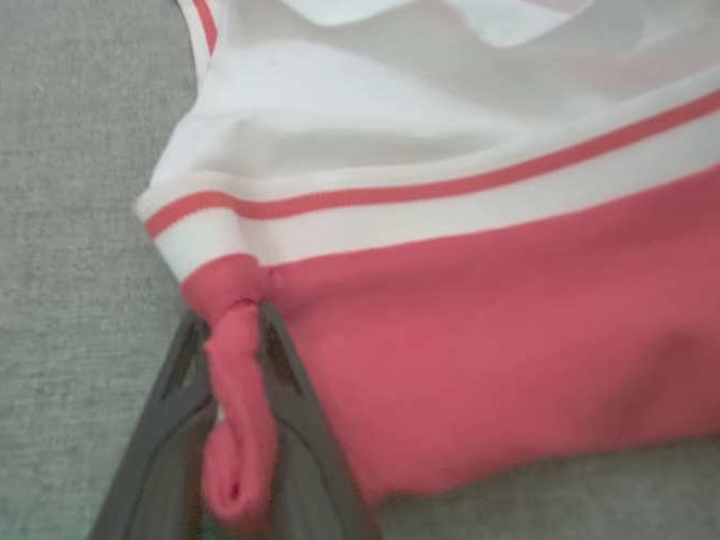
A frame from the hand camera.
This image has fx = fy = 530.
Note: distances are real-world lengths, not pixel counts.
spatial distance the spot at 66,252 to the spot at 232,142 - 4.1 centimetres
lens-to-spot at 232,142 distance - 10.1 centimetres
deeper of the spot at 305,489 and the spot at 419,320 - the spot at 419,320
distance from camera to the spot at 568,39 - 11.9 centimetres
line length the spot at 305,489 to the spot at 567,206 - 7.4 centimetres
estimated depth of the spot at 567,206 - 11.0 centimetres
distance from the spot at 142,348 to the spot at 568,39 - 10.5 centimetres
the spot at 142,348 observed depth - 9.1 centimetres
